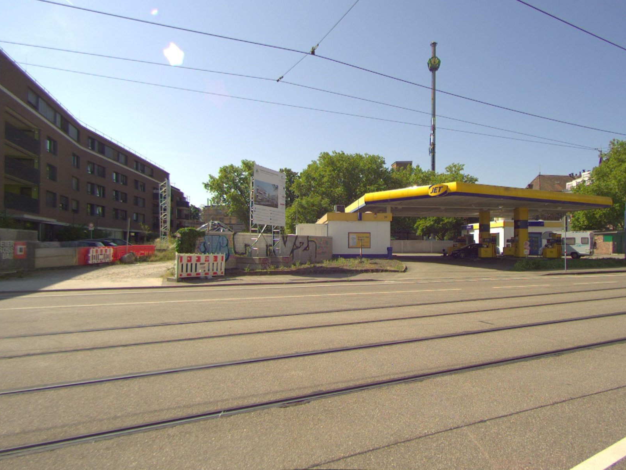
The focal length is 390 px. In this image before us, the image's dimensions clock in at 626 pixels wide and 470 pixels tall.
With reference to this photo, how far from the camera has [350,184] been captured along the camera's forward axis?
74.4 meters

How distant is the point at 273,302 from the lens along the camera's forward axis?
944cm

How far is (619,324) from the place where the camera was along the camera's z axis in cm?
686

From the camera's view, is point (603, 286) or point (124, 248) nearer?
point (603, 286)

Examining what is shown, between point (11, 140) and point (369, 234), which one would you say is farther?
point (11, 140)

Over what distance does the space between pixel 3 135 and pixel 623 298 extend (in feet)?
146

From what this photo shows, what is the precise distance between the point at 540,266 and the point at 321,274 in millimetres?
15286

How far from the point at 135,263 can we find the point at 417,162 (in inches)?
2409

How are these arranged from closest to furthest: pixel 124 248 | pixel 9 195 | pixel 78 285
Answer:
1. pixel 78 285
2. pixel 124 248
3. pixel 9 195

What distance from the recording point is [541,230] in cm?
4374

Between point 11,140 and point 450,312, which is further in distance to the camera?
point 11,140

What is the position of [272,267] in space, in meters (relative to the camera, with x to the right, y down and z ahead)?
(-1.99, 1.56, 19.37)

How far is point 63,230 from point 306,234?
116 feet

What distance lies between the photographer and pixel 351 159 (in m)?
72.6

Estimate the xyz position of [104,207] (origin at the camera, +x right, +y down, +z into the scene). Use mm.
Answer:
(-32399, -4096, 61769)

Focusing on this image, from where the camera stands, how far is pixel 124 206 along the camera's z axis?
6842 centimetres

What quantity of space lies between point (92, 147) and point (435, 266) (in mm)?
54767

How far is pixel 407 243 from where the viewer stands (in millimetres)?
62875

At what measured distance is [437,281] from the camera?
598 inches

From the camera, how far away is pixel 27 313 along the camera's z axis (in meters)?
8.18

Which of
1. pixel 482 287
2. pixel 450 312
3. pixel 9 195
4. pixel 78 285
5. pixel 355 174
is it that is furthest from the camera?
pixel 355 174

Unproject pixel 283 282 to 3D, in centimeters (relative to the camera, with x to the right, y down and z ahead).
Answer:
(-114, 178, 1509)

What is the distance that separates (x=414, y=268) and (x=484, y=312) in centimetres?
1406
